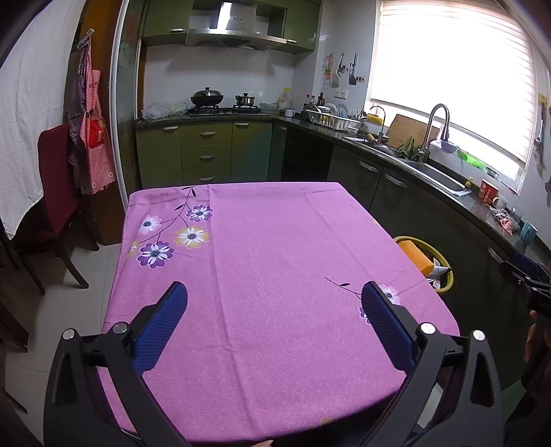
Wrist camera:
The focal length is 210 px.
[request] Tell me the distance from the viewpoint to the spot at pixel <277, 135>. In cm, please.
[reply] ~183.1cm.
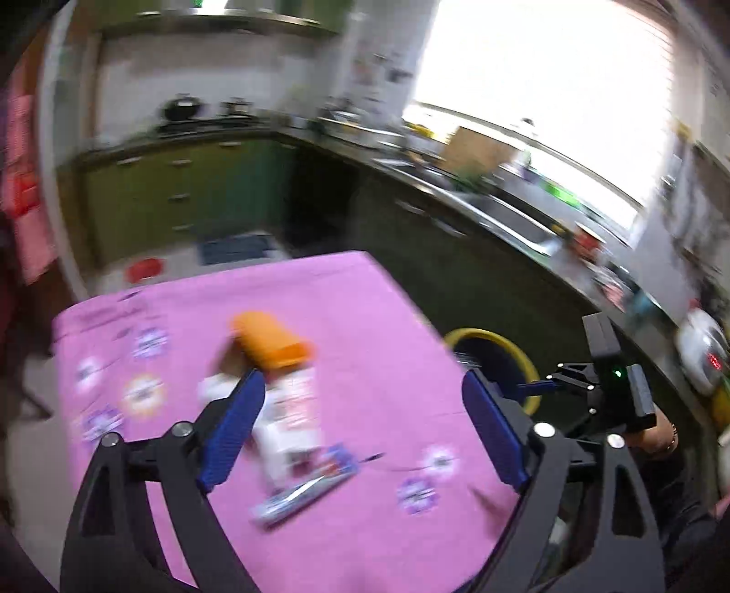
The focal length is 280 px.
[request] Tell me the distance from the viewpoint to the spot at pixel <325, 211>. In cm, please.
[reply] ~139.0cm.
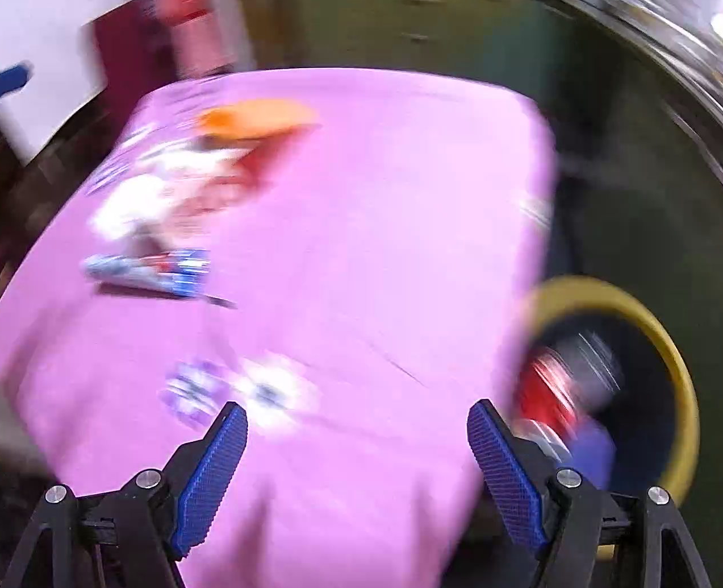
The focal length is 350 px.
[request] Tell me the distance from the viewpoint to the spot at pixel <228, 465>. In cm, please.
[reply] ~9.1cm.
